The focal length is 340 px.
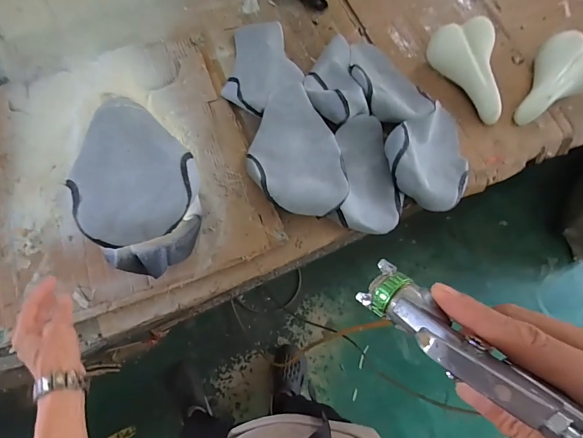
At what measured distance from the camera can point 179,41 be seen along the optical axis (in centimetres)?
81.5

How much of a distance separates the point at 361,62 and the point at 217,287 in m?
0.683

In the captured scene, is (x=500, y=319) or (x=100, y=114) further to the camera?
(x=100, y=114)

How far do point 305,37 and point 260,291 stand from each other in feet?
3.094

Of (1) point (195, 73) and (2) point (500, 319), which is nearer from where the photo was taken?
(2) point (500, 319)

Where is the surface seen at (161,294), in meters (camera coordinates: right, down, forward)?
(-0.262, 0.150, 0.661)

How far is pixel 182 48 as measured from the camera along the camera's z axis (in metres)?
0.808

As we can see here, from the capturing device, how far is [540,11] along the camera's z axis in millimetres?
1154

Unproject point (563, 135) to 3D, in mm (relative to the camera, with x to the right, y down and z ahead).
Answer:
(723, -224, 982)

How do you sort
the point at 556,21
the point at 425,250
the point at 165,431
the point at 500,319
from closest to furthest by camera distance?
the point at 500,319, the point at 556,21, the point at 165,431, the point at 425,250

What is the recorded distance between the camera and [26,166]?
670mm

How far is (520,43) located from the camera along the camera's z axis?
42.72 inches

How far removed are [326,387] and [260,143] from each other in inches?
41.03

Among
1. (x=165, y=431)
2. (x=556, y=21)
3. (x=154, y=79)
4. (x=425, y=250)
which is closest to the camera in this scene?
(x=154, y=79)

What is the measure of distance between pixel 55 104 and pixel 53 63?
4.79 inches

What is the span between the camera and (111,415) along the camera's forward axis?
1216 millimetres

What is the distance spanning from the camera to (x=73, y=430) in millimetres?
360

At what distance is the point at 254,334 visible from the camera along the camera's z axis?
136.9 cm

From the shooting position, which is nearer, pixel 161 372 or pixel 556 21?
pixel 556 21

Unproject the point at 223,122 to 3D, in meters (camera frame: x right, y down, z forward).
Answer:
(-0.156, -0.217, 0.755)

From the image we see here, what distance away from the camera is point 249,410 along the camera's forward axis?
1.291 m

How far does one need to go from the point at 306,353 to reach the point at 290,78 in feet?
3.420

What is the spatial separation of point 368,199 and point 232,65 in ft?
1.499
